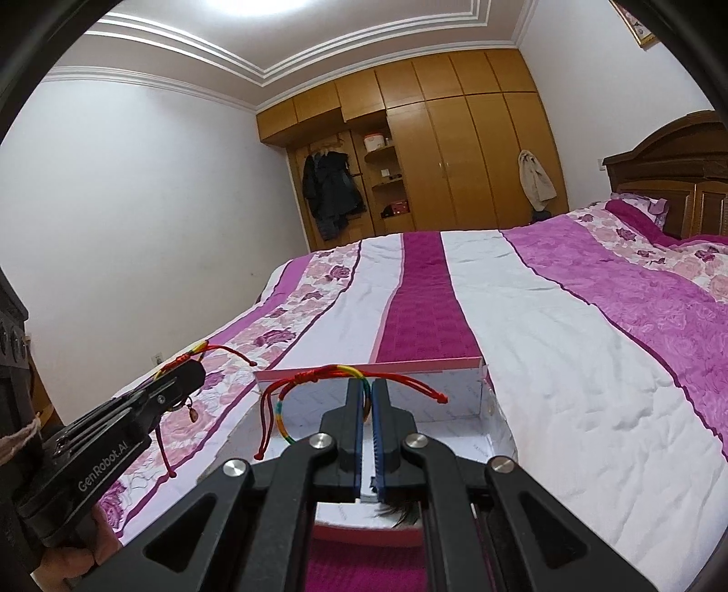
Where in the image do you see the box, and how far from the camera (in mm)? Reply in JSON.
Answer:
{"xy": [455, 369], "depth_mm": 268}

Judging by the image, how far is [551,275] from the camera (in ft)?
2.21

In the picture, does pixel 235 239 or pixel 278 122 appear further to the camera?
pixel 278 122

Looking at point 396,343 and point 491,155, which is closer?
point 396,343

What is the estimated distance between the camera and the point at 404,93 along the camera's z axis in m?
2.03

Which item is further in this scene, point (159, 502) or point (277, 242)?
point (277, 242)

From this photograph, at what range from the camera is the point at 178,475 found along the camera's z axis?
259 mm

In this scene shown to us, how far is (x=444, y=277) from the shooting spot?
0.91 meters

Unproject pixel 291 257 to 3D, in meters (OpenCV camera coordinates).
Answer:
(-0.819, -0.663, 3.047)

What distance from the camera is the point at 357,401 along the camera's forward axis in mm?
104

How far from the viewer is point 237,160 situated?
7.303 feet

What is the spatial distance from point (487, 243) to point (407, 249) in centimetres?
35.0

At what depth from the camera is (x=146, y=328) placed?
134.7 cm

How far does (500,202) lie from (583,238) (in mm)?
1576

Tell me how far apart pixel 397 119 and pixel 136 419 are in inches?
112.32

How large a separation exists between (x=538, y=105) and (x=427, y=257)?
7.749 ft

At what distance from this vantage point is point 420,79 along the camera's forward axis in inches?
76.32

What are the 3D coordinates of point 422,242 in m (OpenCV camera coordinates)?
(0.258, -0.327, 1.197)
